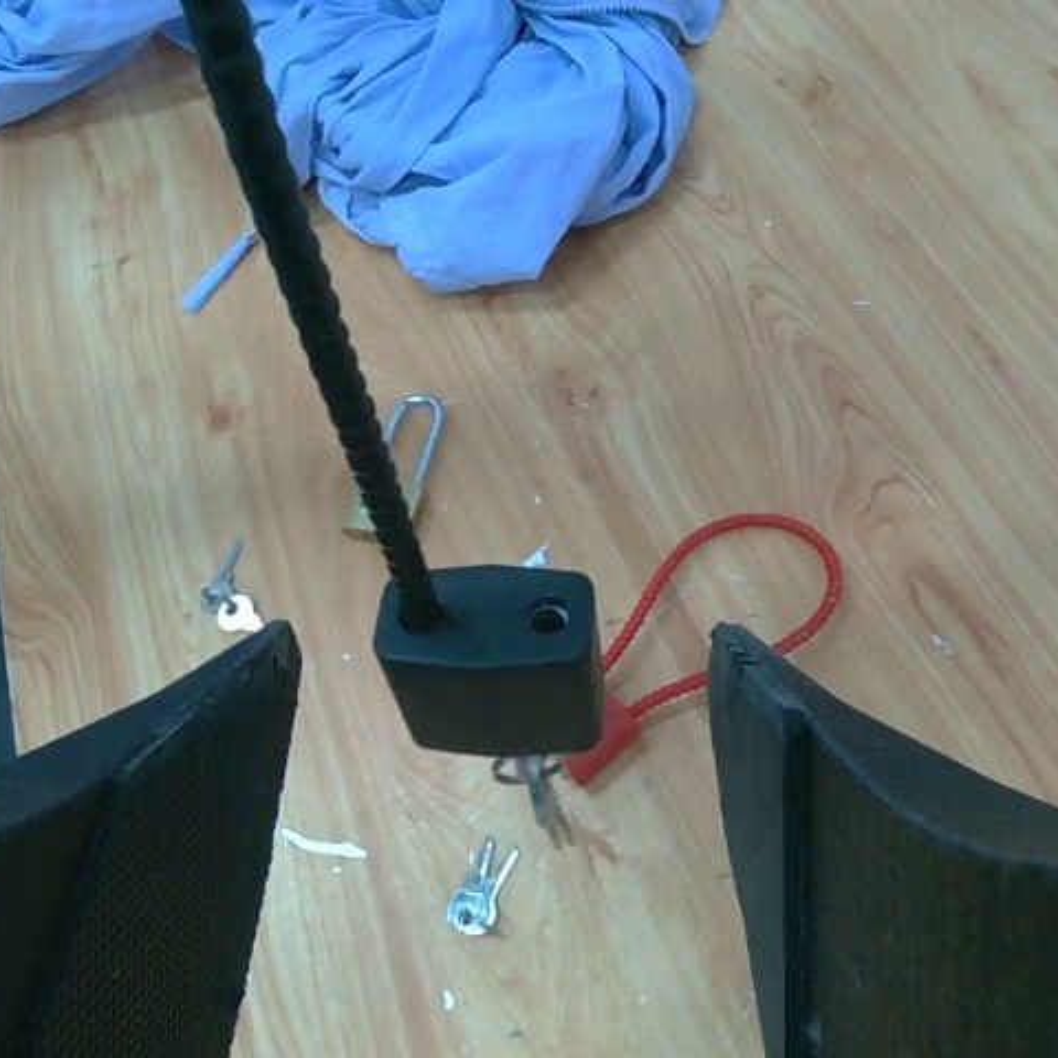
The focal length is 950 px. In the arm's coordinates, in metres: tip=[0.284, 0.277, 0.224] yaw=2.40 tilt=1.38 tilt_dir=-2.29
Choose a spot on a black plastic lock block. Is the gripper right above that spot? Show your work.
Black plastic lock block: at (497, 677)
Going straight down, the gripper lands at: (509, 654)
Offset right in the image ~ -0.002 m
Offset up in the image ~ -0.003 m
Image right, in the arm's axes = (cos(yaw), sin(yaw)) = (cos(2.40), sin(2.40)) = (-0.737, 0.675)
Image up, in the arm's axes = (-sin(yaw), cos(yaw)) = (-0.675, -0.737)
Move = offset right * image right + offset up * image up = -0.002 * (-0.737, 0.675) + (-0.003) * (-0.675, -0.737) = (0.003, 0.001) m
Goal = tip + move = (0.284, 0.277) + (0.003, 0.001) = (0.287, 0.278) m
Distance to move = sqrt(0.003**2 + 0.001**2) = 0.003 m
Lined up (within 0.02 m)? 0.003 < 0.02, so yes
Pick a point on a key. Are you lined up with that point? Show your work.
Key: at (219, 594)
Going straight down, the gripper lands at: (509, 654)
Offset right in the image ~ -0.155 m
Offset up in the image ~ 0.114 m
Image right, in the arm's axes = (cos(yaw), sin(yaw)) = (cos(2.40), sin(2.40)) = (-0.737, 0.675)
Image up, in the arm's axes = (-sin(yaw), cos(yaw)) = (-0.675, -0.737)
Move = offset right * image right + offset up * image up = -0.155 * (-0.737, 0.675) + 0.114 * (-0.675, -0.737) = (0.037, -0.189) m
Goal = tip + move = (0.284, 0.277) + (0.037, -0.189) = (0.321, 0.088) m
Distance to move = sqrt(0.037**2 + (-0.189)**2) = 0.193 m
Lined up (within 0.02 m)? 0.193 >= 0.02, so no
